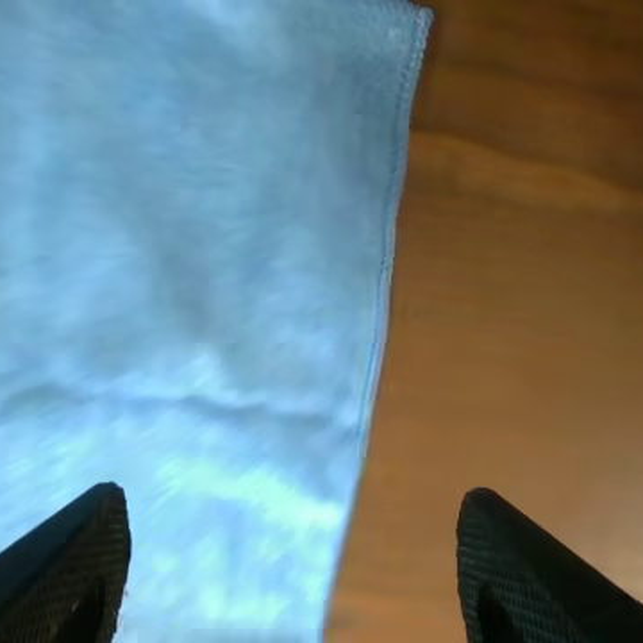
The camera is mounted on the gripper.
fingertips to the cloth at (63, 188) along approach axis: 14 cm
in-plane offset from the gripper's centerline to the cloth at (63, 188): left: 8 cm, up: 3 cm
